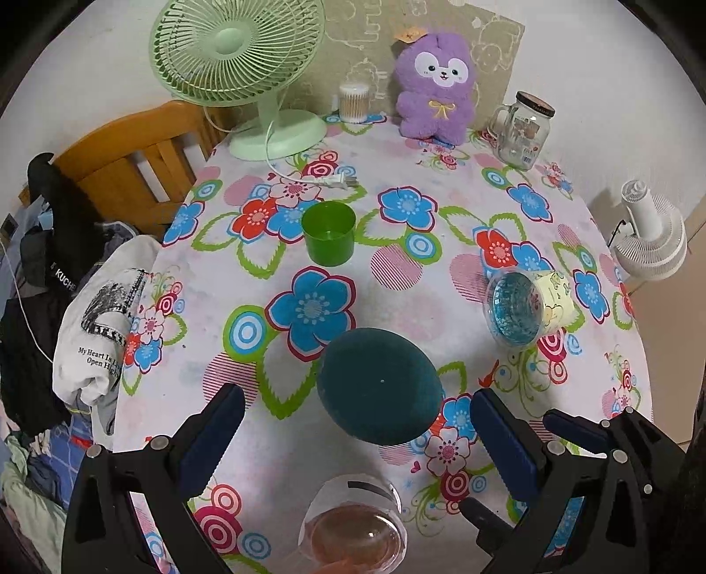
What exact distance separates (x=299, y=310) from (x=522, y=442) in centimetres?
21.6

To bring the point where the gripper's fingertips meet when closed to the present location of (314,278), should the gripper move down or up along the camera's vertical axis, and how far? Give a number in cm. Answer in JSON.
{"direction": "up", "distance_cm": 6.4}

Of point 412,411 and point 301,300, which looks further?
point 301,300

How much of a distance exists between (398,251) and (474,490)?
24.7 centimetres

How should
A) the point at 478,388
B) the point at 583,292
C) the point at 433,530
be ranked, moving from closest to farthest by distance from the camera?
the point at 433,530 → the point at 478,388 → the point at 583,292

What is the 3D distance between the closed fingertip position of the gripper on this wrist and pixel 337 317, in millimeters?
123

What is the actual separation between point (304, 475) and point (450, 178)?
40.4cm

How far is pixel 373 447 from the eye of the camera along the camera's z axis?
0.655 ft

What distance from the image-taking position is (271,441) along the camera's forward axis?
19.9cm

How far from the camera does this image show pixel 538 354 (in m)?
0.23

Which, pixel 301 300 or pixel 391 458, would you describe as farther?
pixel 301 300

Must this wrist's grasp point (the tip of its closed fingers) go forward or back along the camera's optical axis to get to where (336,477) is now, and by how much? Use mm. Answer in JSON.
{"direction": "forward", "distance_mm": 58}

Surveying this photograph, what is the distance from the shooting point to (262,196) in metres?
0.32

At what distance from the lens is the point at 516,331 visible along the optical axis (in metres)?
0.24

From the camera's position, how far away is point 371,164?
35.6 centimetres

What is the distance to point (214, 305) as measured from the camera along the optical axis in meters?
0.25

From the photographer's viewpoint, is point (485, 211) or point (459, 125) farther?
point (459, 125)

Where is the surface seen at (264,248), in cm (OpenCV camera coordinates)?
(-10.0, -6.6, 28.3)

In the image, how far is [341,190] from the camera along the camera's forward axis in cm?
32.7

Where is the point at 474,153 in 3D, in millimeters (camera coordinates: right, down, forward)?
(210, -273, 391)

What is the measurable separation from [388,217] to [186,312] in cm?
25.1

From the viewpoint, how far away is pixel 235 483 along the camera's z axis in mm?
180

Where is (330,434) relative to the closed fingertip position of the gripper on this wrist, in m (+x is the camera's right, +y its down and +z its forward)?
(-0.020, 0.068, 0.073)

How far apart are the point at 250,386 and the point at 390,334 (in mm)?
149

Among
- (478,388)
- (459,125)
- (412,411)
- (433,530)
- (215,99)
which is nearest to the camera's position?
(412,411)

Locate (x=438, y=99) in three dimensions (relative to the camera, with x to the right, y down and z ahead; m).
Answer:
(0.131, -0.331, 0.321)

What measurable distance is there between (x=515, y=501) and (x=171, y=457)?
0.879 feet
